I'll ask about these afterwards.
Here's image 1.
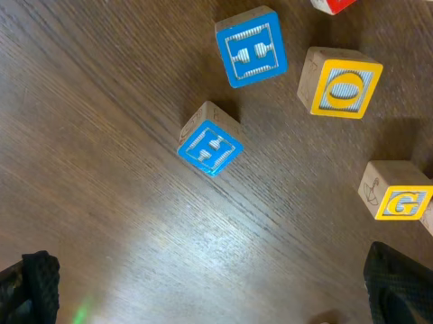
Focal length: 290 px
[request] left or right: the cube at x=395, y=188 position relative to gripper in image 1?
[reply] Right
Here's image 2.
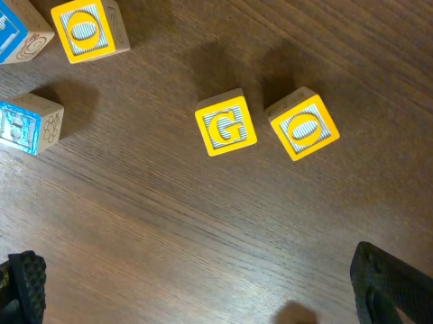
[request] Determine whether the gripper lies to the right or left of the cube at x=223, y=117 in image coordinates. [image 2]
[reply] Left
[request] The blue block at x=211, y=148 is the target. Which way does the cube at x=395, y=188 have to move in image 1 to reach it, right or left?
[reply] Left
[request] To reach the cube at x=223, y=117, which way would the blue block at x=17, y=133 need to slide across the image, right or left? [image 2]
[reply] Right
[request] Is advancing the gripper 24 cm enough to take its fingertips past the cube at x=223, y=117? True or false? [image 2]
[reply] True
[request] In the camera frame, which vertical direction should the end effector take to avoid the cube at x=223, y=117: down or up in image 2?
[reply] Down
